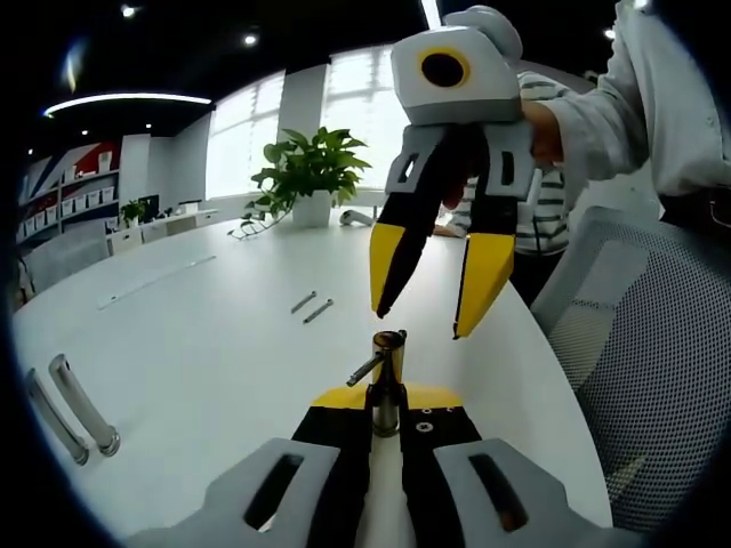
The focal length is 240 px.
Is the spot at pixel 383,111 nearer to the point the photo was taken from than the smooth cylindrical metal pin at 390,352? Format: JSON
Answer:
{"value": false}
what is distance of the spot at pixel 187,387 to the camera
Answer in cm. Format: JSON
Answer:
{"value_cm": 11.7}
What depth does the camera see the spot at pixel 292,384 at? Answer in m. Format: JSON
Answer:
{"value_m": 0.145}
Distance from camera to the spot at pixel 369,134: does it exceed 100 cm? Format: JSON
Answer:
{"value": true}
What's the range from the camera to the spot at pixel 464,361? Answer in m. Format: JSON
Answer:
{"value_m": 0.177}
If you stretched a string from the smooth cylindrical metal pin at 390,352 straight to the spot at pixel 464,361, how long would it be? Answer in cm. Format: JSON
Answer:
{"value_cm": 10.9}
